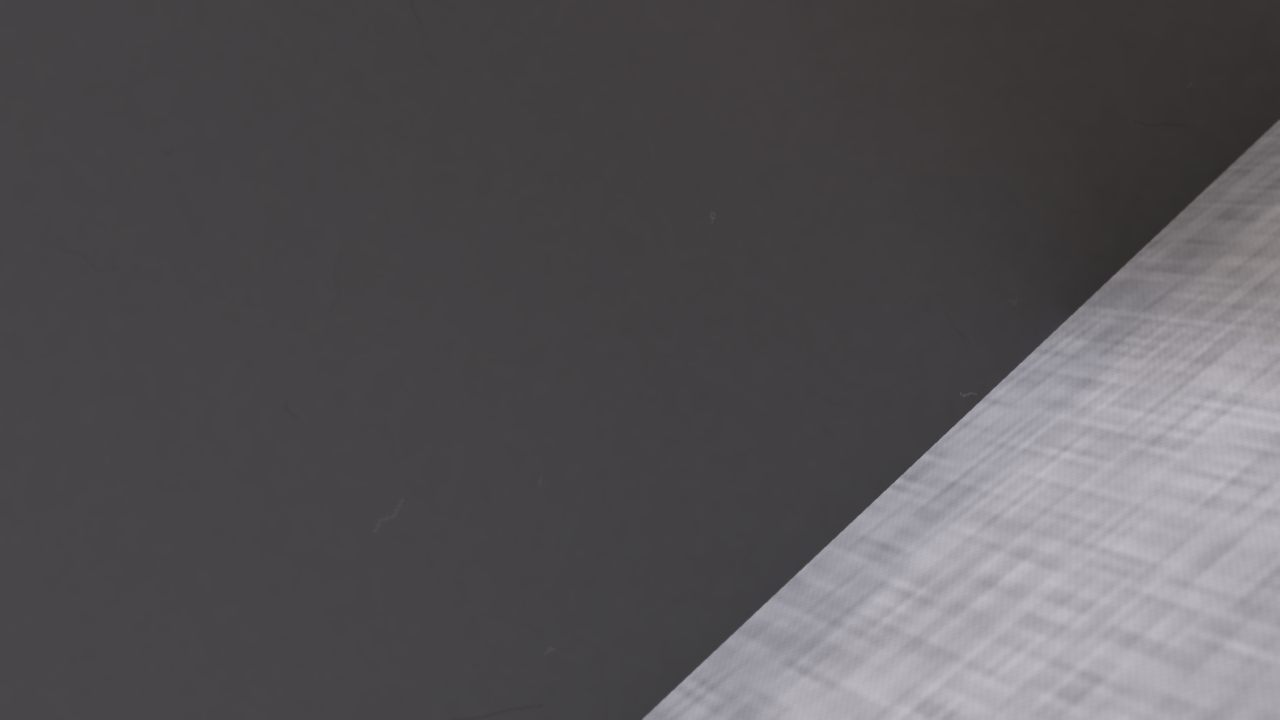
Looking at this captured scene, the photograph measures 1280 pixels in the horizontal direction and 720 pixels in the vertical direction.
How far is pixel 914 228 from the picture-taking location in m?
0.230

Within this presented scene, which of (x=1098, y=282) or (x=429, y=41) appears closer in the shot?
(x=429, y=41)

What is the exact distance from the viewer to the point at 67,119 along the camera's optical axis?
166 mm

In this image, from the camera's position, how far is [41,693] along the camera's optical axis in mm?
166

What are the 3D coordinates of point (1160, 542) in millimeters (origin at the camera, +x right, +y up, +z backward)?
(58, -20, -190)

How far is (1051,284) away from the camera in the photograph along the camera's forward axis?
0.246 meters

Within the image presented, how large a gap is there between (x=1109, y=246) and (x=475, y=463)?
111 millimetres

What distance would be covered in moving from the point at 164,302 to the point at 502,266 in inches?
1.55

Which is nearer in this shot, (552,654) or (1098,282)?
(552,654)

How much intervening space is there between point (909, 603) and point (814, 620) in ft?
0.042

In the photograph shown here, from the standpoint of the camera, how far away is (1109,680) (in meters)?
0.173

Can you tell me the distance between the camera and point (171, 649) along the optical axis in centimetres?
17.3

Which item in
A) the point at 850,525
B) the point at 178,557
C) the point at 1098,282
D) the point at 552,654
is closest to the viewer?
the point at 178,557

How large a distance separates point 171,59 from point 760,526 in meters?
0.092

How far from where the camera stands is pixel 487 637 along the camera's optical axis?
19.4cm

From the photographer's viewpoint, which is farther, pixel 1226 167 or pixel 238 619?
pixel 1226 167

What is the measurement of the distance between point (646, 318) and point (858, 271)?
3.5 cm

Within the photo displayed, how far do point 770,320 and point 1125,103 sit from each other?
0.246 feet

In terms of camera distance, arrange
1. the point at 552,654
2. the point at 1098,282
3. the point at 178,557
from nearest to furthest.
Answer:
1. the point at 178,557
2. the point at 552,654
3. the point at 1098,282

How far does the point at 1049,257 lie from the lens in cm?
24.6

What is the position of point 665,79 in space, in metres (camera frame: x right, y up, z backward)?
(0.003, 0.034, -0.206)

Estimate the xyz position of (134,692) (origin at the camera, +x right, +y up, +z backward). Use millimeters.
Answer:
(-51, -33, -171)

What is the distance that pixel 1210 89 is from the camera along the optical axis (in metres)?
0.265
